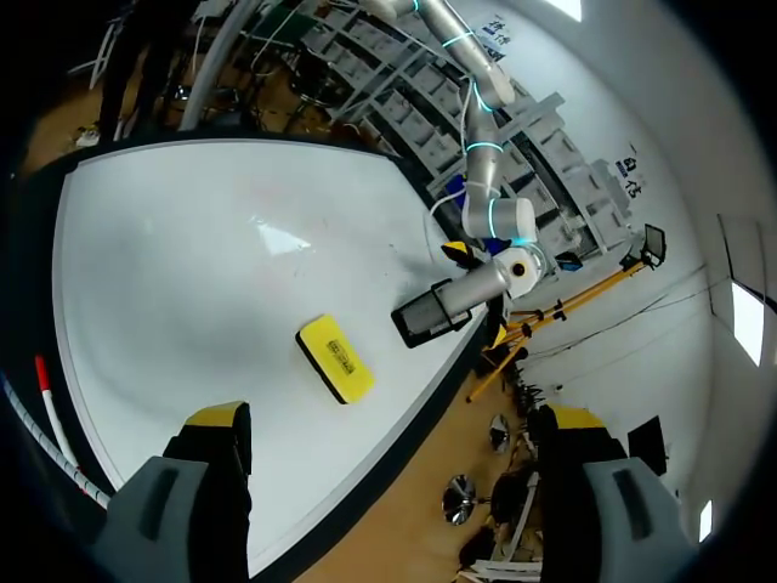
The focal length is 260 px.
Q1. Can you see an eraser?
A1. Yes.

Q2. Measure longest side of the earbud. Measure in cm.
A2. The camera can't see the earbud from here.

